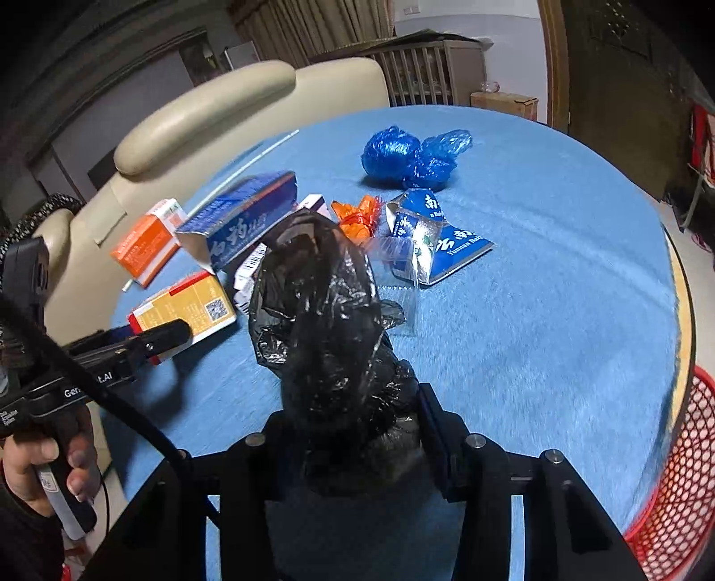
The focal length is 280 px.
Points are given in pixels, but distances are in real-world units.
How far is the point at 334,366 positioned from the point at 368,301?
0.02 meters

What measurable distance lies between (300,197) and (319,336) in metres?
0.31

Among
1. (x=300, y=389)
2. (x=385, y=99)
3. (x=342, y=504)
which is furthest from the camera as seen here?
(x=385, y=99)

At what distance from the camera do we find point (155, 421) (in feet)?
0.59

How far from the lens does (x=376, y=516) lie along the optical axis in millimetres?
116

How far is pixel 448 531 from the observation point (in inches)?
4.02

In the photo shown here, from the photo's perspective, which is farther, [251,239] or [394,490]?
[251,239]

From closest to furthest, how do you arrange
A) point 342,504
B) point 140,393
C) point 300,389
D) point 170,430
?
point 300,389, point 342,504, point 170,430, point 140,393

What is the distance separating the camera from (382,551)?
103 mm

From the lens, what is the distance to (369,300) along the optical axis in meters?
0.08

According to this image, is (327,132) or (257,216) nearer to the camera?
(257,216)

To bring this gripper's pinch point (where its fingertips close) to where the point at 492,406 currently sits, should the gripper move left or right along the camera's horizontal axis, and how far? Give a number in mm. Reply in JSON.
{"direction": "right", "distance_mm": 72}

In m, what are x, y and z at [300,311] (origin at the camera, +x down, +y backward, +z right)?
(-0.001, -0.077, -0.018)

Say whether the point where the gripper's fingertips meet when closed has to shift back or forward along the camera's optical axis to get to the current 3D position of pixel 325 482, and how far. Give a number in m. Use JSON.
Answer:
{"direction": "back", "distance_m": 0.038}

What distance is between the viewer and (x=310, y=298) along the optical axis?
7.6 centimetres

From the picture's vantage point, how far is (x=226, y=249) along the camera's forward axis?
0.542ft

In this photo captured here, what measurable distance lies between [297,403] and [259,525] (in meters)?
0.04

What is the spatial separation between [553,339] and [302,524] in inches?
7.49

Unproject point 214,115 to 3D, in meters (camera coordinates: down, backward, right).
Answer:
(-0.470, -0.449, -0.347)

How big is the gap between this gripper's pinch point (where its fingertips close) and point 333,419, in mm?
55

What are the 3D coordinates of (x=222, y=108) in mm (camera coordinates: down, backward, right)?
(-490, -449, -330)

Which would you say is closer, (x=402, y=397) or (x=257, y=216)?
(x=402, y=397)

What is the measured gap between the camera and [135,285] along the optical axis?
0.35 m

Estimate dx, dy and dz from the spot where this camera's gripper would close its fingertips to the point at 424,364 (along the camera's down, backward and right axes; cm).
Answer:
(-0.6, -3.3, 3.7)

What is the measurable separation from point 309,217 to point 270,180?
0.439ft

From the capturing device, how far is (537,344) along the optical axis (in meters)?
0.15

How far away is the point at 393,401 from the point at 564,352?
12.4 centimetres
